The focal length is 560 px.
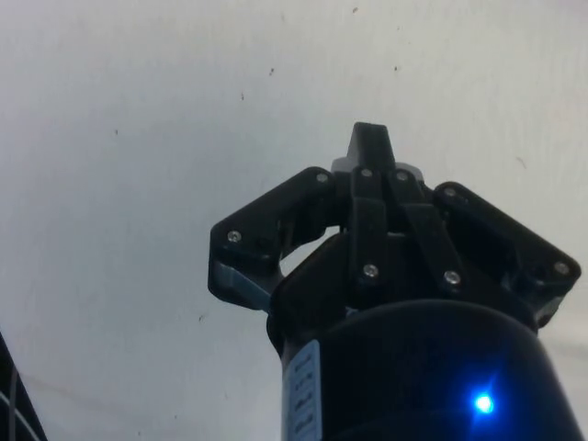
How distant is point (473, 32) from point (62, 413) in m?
0.63

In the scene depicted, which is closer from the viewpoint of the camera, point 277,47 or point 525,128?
point 277,47

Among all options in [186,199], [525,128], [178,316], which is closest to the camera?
[525,128]

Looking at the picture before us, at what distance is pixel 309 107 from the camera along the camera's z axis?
1.551 feet

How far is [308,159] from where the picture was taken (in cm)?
49.9

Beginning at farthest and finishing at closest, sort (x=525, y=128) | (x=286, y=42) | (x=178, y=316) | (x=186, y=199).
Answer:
(x=178, y=316) > (x=186, y=199) > (x=525, y=128) > (x=286, y=42)

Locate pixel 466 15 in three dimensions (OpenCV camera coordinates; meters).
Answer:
(0.130, -0.165, 0.431)

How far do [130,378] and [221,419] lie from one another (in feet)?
0.41

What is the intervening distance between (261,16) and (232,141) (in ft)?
0.35

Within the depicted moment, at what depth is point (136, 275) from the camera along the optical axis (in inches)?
22.63

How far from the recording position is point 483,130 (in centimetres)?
48.2

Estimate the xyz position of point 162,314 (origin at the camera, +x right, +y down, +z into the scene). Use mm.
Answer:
(-144, 91, 604)

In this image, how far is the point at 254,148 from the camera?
494 millimetres

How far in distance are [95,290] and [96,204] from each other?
4.24 inches

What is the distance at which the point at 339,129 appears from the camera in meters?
0.48

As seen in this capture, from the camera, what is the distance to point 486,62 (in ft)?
1.48

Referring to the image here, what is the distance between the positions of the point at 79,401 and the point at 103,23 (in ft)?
1.51

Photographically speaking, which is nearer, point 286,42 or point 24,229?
point 286,42

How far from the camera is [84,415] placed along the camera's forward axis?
0.70 meters

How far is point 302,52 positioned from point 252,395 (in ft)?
1.35

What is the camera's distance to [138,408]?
0.69 meters

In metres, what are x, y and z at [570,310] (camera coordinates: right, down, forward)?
(0.288, 0.085, 0.591)

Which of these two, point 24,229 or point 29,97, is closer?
point 29,97
